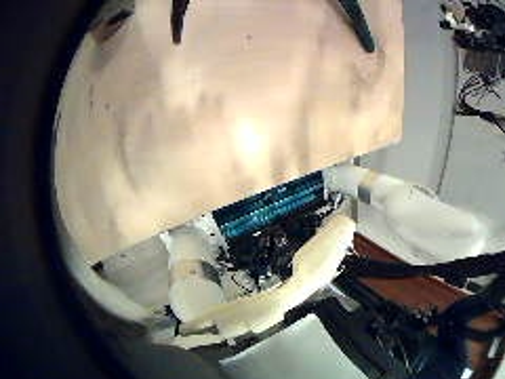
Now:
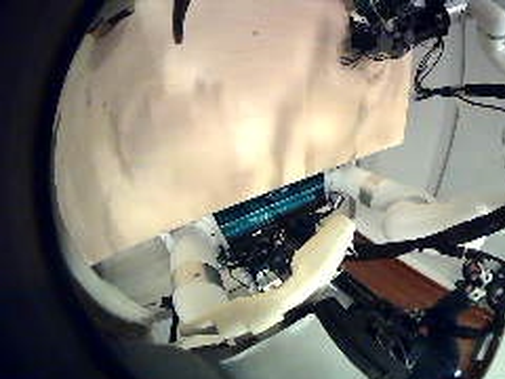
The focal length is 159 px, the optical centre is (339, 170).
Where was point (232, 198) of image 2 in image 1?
[231, 197]
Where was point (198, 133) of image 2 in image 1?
[198, 134]
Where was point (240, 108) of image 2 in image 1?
[238, 109]
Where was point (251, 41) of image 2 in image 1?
[247, 44]
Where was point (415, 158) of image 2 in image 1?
[415, 158]
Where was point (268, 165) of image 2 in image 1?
[267, 165]
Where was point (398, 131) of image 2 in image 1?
[396, 130]
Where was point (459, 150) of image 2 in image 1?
[459, 147]
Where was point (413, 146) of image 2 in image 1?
[412, 145]
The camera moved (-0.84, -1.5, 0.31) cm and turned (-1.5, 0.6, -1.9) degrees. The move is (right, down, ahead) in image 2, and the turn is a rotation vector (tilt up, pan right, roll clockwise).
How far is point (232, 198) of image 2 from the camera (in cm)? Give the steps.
In image 1: (231, 197)
Lens distortion: too large to triangulate
Depth ≈ 27.9 cm
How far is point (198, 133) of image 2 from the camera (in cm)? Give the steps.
In image 1: (198, 134)
Lens distortion: too large to triangulate
Depth ≈ 20.1 cm
